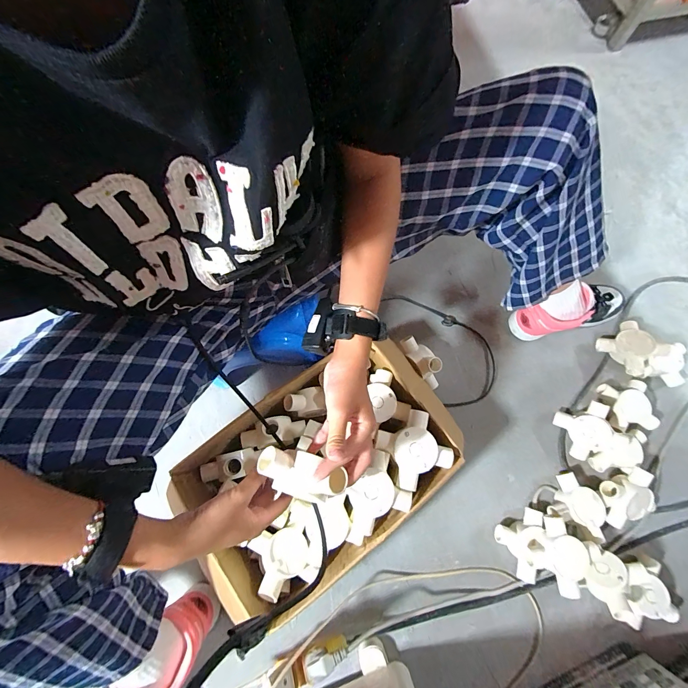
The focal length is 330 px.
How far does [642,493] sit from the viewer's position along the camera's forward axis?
585 millimetres

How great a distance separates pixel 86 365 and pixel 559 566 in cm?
70.7

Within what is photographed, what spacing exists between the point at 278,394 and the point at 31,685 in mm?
385

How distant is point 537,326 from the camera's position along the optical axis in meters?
0.65

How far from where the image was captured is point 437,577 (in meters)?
0.58

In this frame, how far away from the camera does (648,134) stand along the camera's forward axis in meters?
0.93

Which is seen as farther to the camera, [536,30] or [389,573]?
[536,30]

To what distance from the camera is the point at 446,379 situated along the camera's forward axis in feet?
2.30

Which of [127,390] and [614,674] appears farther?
[614,674]

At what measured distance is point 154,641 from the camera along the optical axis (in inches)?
17.40

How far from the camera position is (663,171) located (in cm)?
89.4

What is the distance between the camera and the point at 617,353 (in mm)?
675

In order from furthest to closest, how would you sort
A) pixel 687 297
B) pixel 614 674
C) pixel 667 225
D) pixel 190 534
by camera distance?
1. pixel 667 225
2. pixel 687 297
3. pixel 614 674
4. pixel 190 534

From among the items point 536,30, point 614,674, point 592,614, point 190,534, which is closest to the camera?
point 190,534

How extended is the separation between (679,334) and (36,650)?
1175mm

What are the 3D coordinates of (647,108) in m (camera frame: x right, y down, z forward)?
(0.876, -0.681, 0.943)

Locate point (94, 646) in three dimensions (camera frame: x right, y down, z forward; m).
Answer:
(-0.279, 0.338, 0.364)

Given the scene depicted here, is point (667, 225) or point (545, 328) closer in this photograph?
point (545, 328)

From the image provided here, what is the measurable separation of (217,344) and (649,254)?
1008 mm

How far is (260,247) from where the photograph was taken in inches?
9.47

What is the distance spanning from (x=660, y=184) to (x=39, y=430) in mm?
1373

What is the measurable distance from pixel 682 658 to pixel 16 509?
0.94m

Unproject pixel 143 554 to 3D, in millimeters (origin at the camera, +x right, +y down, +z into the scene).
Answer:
(-172, 181, 281)
